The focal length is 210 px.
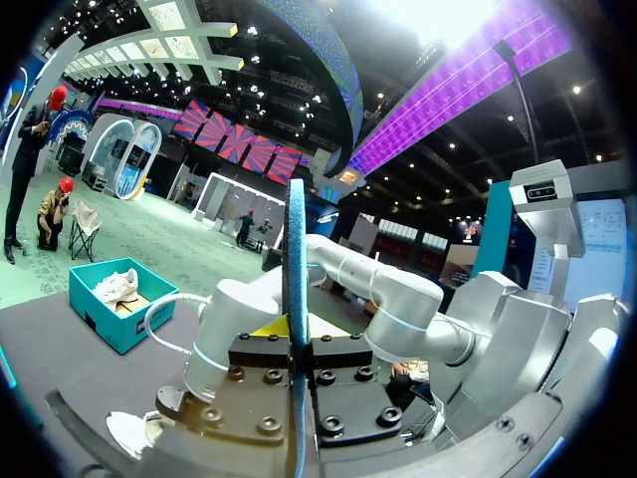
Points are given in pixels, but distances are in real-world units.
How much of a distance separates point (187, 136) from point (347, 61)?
5.91 metres

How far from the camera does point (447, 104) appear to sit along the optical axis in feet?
8.92

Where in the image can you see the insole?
[295,260]

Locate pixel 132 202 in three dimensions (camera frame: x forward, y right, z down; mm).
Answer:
(4926, -5686, -1144)

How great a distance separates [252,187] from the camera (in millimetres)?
6982

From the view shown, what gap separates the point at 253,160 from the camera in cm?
687.8

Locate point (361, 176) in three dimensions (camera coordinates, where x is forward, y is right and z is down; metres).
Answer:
(7.016, 1.816, -2.151)

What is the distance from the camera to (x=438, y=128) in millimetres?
4099

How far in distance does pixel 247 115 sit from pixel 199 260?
553.5cm

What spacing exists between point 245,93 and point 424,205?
7.39 meters

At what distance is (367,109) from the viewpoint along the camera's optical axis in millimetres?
4621

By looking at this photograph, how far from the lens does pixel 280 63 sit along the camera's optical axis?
12.834 ft

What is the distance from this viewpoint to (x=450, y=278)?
548.8 centimetres

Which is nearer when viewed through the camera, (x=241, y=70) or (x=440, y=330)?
(x=440, y=330)

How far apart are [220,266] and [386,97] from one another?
5453mm

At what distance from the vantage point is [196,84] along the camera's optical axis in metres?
5.00

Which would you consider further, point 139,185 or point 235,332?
point 139,185

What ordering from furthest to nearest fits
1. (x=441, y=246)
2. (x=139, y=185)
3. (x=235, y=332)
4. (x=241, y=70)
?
(x=441, y=246), (x=139, y=185), (x=241, y=70), (x=235, y=332)
